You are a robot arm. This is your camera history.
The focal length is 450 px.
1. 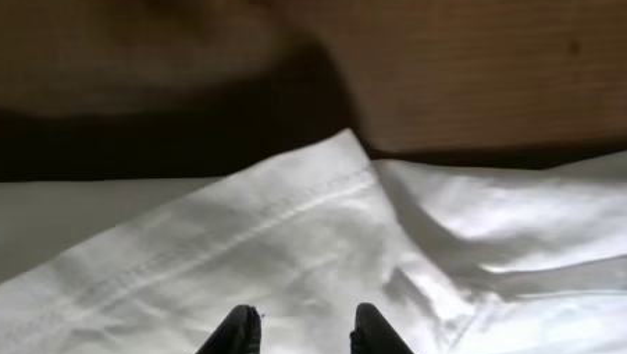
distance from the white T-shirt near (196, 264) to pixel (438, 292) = 10.0 centimetres.
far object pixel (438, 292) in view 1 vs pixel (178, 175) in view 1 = Pixel (438, 292) in view 1.
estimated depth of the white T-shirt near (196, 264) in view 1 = 17.0 centimetres.
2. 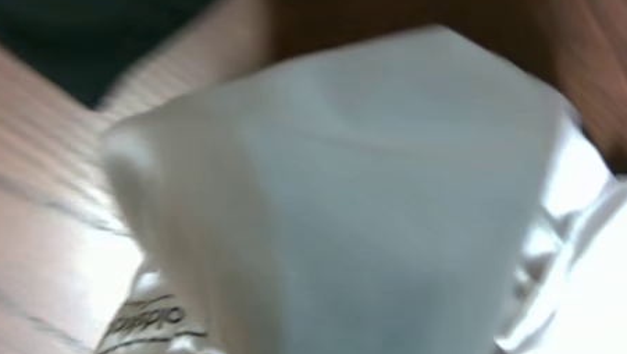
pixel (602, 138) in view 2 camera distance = 22.0 centimetres.
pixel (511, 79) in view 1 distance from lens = 17.8 centimetres.
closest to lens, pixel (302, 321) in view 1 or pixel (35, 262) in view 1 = Pixel (35, 262) in view 1.
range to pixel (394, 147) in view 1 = 17.9 centimetres.
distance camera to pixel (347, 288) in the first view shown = 18.4 centimetres.
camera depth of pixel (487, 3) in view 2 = 19.0 centimetres.
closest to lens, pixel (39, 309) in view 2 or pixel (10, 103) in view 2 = Pixel (10, 103) in view 2.
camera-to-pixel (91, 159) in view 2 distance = 18.8 centimetres.
